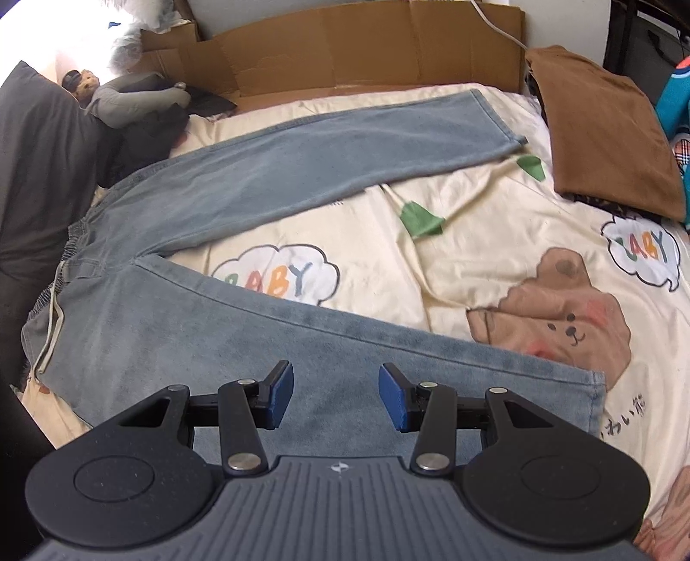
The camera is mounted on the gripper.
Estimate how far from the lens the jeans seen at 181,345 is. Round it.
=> 36 centimeters
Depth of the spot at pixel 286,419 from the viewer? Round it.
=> 32 centimeters
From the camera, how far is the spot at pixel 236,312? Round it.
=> 37 centimeters
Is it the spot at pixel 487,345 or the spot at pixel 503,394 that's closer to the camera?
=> the spot at pixel 503,394
